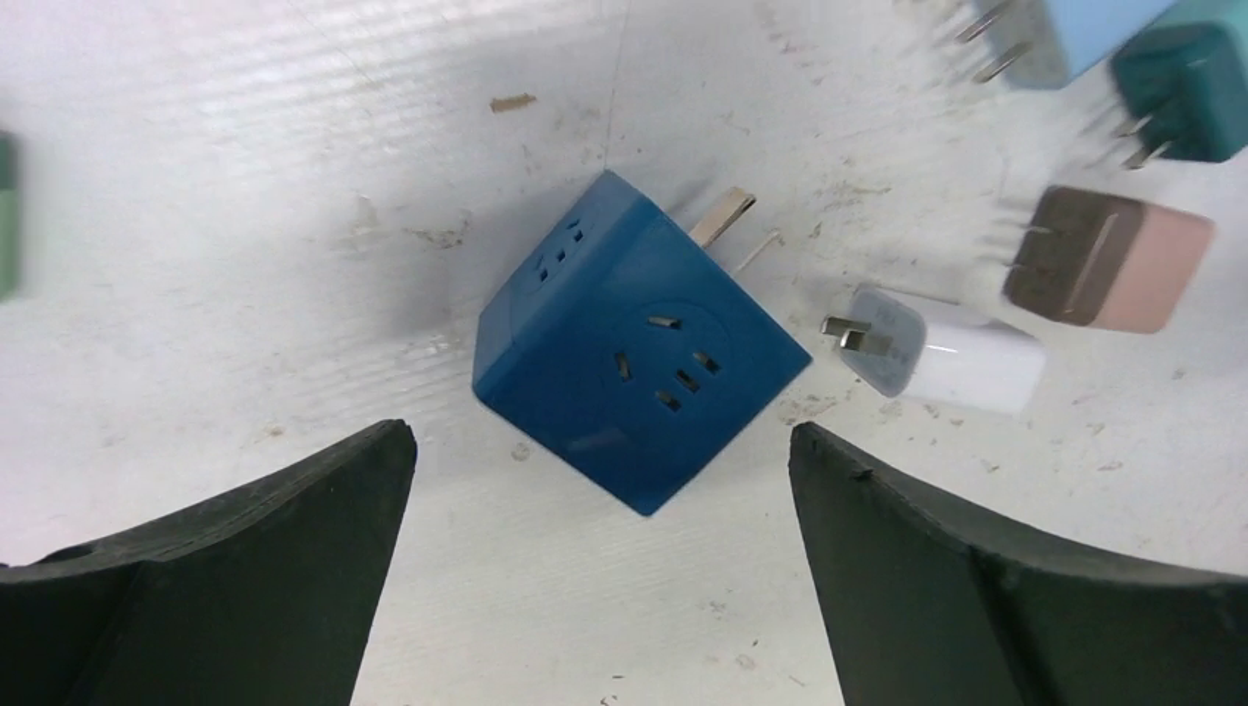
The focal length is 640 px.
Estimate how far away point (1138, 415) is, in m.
0.256
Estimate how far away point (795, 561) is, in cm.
25.6
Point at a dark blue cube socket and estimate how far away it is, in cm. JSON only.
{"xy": [639, 361], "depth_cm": 14.4}
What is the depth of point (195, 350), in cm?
18.5
